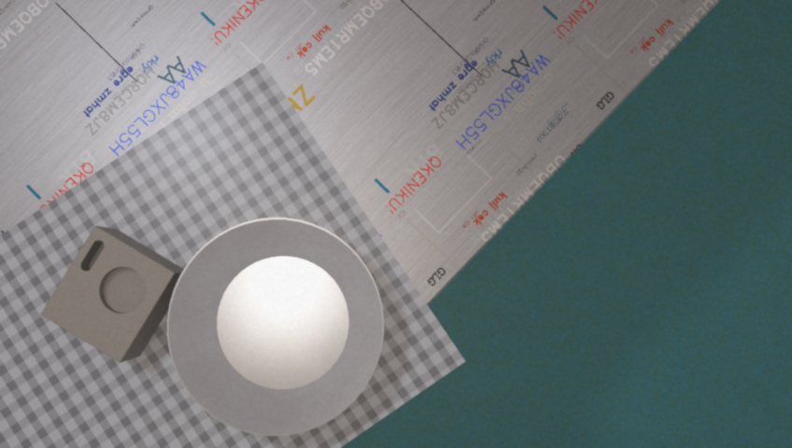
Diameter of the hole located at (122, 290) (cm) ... 3.8
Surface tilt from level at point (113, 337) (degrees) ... 0
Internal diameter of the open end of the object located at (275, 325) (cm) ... 17.1
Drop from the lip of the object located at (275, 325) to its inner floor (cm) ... 3.7
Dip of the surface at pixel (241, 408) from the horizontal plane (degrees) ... 52
